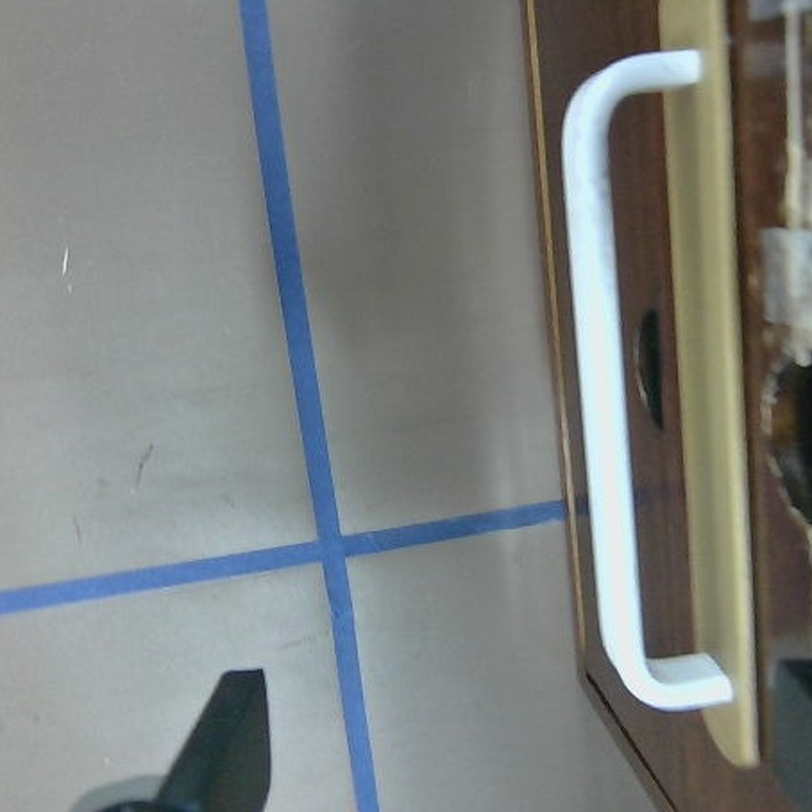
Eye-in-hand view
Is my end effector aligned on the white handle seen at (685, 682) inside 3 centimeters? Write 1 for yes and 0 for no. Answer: 0
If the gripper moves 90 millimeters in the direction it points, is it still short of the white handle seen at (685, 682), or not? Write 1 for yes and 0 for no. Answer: 0
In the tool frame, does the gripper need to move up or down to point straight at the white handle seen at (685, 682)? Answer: down
